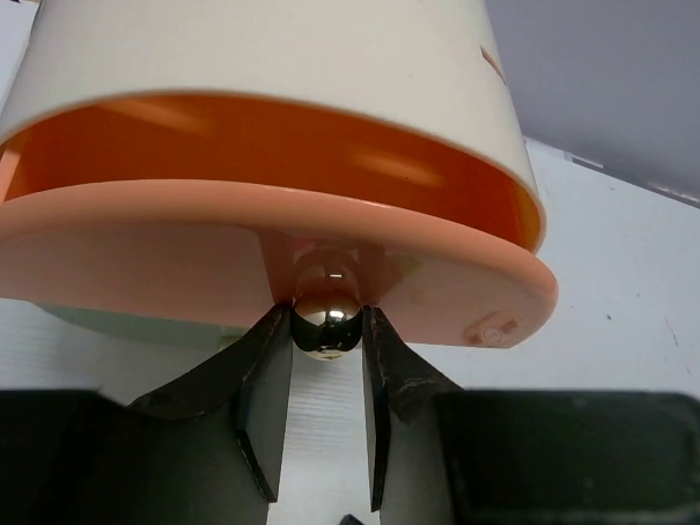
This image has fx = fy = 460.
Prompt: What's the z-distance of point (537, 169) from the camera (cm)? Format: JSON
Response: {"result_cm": 57.3}

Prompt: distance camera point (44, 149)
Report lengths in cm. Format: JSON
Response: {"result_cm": 14.4}

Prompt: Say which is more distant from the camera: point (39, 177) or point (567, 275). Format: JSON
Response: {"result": "point (567, 275)"}

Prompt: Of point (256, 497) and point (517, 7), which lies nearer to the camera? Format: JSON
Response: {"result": "point (256, 497)"}

